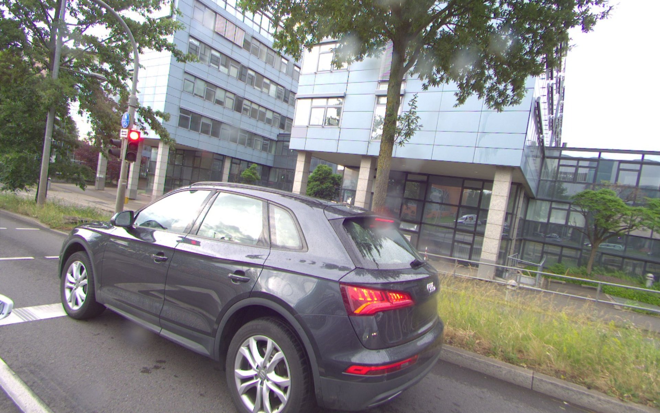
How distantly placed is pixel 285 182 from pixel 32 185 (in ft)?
102

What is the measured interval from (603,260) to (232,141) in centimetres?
3622

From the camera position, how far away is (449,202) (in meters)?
23.2

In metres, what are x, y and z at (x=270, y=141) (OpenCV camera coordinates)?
(-7.82, -9.13, 43.72)

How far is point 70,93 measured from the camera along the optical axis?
1118 cm

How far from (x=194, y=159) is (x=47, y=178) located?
28.1 metres

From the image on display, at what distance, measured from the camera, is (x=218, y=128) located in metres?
40.0

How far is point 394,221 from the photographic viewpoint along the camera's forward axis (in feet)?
9.81

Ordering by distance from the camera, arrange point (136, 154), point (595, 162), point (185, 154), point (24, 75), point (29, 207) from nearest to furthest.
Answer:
point (136, 154) < point (29, 207) < point (24, 75) < point (595, 162) < point (185, 154)

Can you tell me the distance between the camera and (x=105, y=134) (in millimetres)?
14010

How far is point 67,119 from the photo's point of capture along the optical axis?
17.1 meters

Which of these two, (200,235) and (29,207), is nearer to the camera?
(200,235)

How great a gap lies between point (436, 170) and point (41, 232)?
1936 centimetres

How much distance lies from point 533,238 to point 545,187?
13.5ft

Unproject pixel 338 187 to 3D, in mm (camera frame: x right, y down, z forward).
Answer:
(654, -2534, 31641)

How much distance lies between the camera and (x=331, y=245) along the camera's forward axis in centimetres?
236

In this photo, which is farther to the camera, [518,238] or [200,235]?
[518,238]

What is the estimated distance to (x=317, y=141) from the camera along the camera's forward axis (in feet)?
71.2

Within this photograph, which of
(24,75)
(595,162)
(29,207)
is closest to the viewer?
(29,207)

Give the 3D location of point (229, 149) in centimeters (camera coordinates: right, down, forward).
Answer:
(-1154, -722, 3832)

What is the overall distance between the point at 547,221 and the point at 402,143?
1063 inches

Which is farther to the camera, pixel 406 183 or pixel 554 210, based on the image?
pixel 554 210

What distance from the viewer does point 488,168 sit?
17.3m
